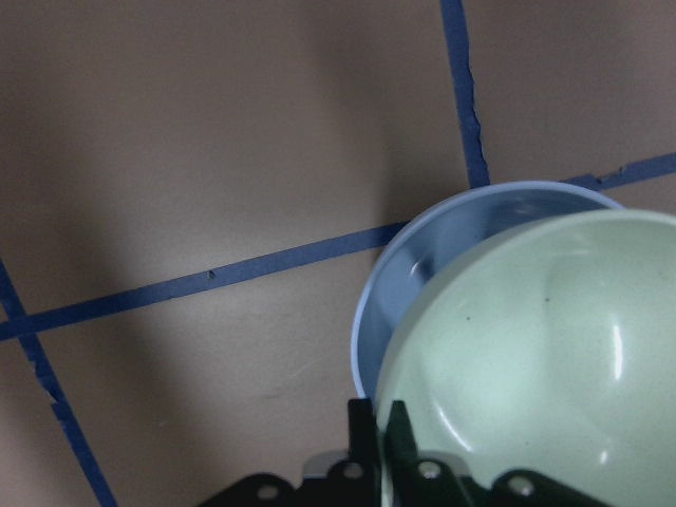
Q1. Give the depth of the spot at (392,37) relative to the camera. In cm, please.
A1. Approx. 21.7 cm.

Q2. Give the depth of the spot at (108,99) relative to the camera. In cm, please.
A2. Approx. 22.1 cm.

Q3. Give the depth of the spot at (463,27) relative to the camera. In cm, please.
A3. Approx. 21.7 cm.

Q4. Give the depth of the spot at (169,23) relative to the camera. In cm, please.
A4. Approx. 21.3 cm.

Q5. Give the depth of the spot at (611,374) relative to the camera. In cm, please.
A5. Approx. 19.2 cm.

